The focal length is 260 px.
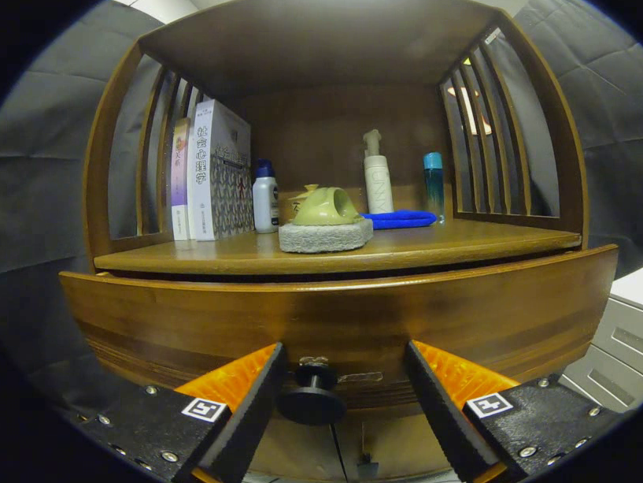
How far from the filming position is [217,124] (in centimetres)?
34.3

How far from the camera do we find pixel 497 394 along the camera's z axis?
0.06 m

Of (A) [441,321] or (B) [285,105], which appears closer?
(A) [441,321]

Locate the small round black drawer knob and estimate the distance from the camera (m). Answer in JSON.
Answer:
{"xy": [312, 399], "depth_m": 0.111}

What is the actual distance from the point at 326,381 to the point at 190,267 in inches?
5.60

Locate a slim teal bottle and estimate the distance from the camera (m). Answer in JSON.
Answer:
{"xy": [433, 180], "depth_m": 0.419}

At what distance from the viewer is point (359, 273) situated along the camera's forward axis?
0.18 m

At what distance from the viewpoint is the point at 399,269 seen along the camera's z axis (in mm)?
179

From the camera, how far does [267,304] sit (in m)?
0.15

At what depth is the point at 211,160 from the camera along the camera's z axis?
0.34 metres

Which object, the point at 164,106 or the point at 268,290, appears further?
the point at 164,106

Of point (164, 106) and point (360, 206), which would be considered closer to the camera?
point (164, 106)

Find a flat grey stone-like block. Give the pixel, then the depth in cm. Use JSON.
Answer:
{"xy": [325, 236], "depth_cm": 19.9}

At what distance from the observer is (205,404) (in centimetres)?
6.9

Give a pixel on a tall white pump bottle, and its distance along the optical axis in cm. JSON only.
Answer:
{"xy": [378, 176], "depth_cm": 43.3}

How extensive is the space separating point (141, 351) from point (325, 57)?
1.872ft

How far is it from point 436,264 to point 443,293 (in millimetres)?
45

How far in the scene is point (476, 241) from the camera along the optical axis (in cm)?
19.5

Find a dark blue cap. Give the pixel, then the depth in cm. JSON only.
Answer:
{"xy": [264, 169], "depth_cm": 41.1}

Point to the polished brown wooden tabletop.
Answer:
(460, 242)

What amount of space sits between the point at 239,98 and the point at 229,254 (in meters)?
0.52

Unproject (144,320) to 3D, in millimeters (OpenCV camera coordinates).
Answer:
(-143, 72, 161)

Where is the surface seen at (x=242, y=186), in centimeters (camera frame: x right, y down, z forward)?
(-14.8, -11.7, 45.7)
